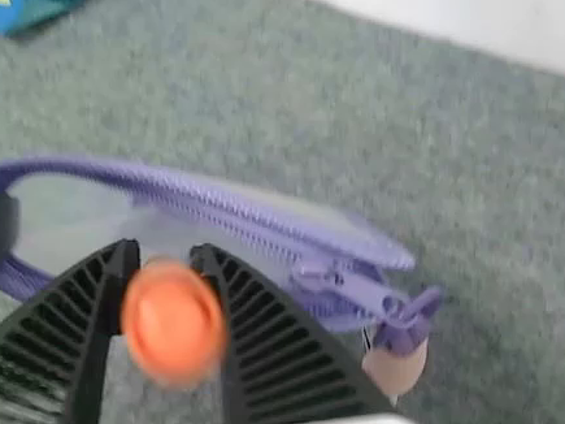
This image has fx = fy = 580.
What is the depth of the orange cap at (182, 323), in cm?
10.2
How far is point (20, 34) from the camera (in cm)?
51.2
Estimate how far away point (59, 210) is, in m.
0.38
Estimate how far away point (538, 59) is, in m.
0.40
